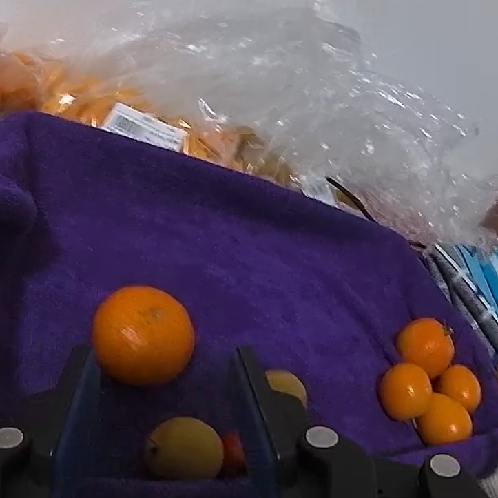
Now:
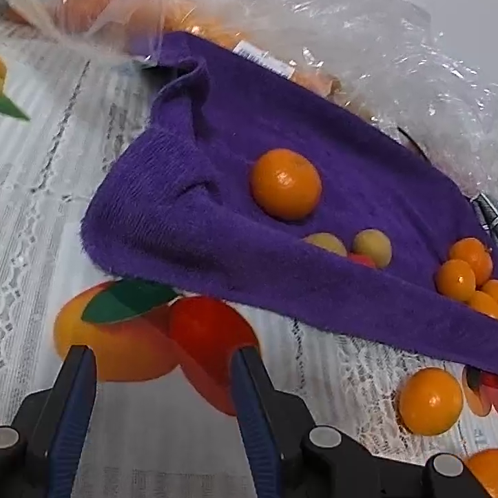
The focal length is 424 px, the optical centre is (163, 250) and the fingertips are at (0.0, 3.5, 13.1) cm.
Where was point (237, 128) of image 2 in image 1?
[98, 238]
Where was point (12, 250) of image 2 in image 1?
out of view
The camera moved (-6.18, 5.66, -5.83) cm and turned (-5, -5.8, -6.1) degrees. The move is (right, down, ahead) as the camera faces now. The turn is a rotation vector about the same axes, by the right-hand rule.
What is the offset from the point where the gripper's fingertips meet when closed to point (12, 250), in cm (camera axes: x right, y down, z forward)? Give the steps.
Same point in image 1: out of view, so can't triangulate
Depth ≈ 15.1 cm
Right of the camera ≈ -5.7 cm
Down from the camera ≈ 0.0 cm
Offset = (right, down, depth) - fingertips = (-5.7, 0.0, 15.1) - (0.0, 3.5, 13.1) = (-5.7, -3.5, 2.0) cm
Would the fingertips close on that exact spot? no
